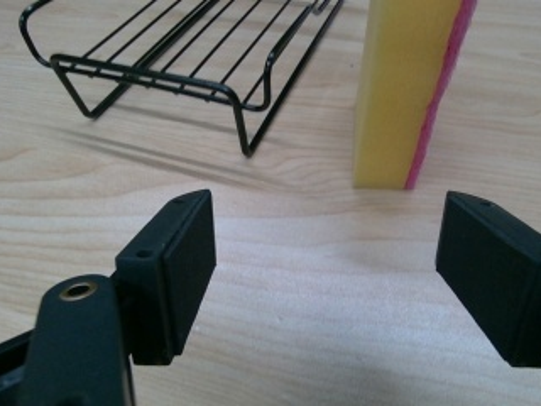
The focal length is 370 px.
Compared with the upright yellow sponge at (408, 83), is the spot at pixel (318, 24) closer to the camera?
=> No
What's the camera's distance to the spot at pixel (318, 58) (inches)? A rough figure will do.
=> 10 inches
The spot at pixel (538, 154) and the spot at pixel (511, 261): which one is nearer to the camera?
=> The spot at pixel (511, 261)
